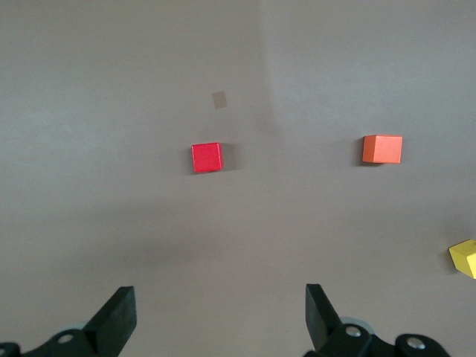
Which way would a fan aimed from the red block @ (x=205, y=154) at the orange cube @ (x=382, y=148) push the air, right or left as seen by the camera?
Right.
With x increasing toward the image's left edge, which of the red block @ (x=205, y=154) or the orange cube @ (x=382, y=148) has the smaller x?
The orange cube.
